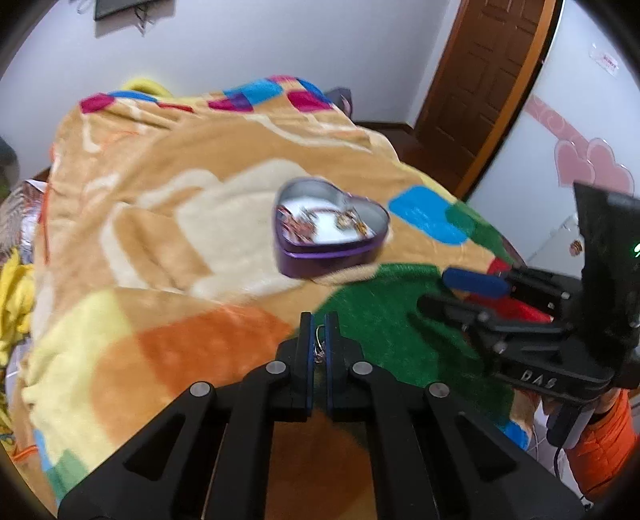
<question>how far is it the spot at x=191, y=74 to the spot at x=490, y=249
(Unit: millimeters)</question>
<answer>Roughly 1391 millimeters</answer>
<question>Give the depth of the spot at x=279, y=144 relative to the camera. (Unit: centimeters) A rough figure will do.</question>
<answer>Roughly 28 centimeters</answer>
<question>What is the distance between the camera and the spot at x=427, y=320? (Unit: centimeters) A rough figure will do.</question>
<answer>Roughly 18 centimeters</answer>
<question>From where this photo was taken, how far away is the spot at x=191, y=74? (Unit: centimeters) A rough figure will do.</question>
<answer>Roughly 85 centimeters</answer>
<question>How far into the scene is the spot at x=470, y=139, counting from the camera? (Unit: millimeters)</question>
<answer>Roughly 1435 millimeters</answer>
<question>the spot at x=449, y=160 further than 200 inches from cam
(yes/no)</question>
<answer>No</answer>
